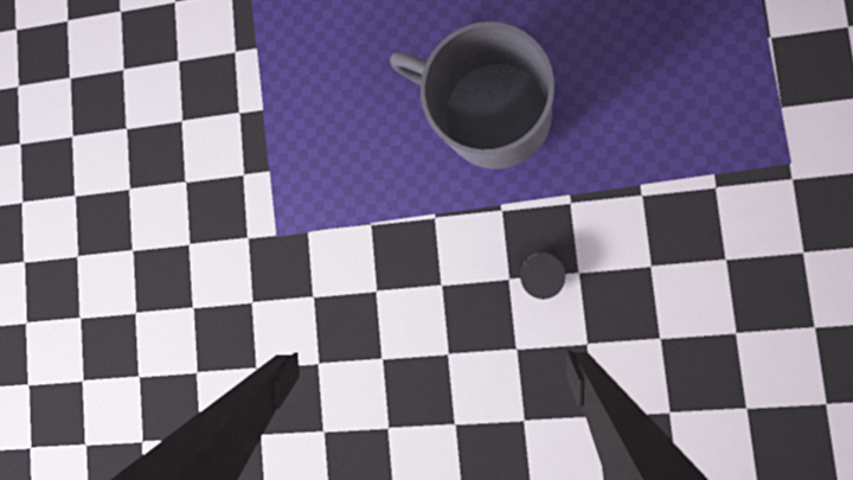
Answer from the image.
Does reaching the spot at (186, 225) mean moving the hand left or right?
left

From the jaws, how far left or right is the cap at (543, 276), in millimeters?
right 63 mm

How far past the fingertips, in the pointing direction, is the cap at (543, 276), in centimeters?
23.6 cm

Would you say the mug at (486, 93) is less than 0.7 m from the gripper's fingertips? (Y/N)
Y

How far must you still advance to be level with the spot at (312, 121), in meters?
0.312 m

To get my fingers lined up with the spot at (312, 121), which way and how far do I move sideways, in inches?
left 4.8 in

